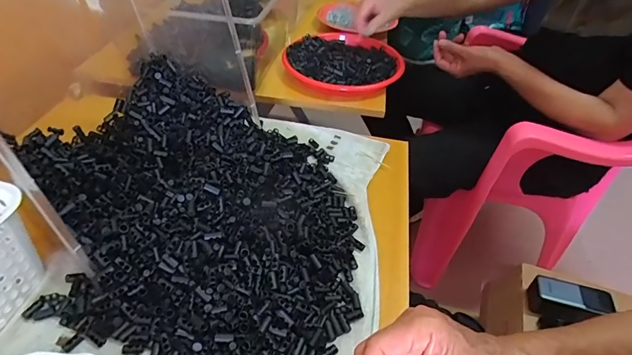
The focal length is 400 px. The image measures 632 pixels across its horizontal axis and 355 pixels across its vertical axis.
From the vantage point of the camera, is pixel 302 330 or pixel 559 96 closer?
pixel 302 330

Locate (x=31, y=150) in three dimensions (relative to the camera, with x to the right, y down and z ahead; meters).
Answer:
(-0.310, -0.029, 0.431)

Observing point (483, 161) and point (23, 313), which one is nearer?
point (23, 313)

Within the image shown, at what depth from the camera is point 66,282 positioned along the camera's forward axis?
419 mm

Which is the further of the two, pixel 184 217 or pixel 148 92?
pixel 148 92

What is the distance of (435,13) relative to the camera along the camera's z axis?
87.1 cm

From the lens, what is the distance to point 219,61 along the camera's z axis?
749 mm

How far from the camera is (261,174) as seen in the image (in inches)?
19.40

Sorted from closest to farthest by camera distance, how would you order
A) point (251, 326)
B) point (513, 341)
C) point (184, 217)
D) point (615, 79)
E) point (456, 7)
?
point (513, 341) → point (251, 326) → point (184, 217) → point (615, 79) → point (456, 7)

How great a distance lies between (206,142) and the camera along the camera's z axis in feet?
1.714

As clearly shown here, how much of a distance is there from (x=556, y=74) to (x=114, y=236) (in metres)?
0.764

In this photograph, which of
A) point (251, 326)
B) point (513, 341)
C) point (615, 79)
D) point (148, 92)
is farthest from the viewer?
point (615, 79)

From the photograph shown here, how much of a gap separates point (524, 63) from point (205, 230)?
63.3 centimetres

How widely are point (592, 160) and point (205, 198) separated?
0.664m

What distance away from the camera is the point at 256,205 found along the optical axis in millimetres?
459

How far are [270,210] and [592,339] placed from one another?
33.0 cm

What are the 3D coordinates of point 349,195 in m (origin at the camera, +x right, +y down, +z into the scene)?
(0.045, 0.024, 0.531)

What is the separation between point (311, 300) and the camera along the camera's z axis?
407 mm

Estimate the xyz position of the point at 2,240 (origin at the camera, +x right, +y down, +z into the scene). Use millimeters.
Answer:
(-281, 56, 354)

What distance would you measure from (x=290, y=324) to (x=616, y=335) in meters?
0.286

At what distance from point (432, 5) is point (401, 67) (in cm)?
18.1

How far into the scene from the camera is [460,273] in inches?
38.84

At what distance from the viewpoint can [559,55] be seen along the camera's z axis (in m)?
0.736
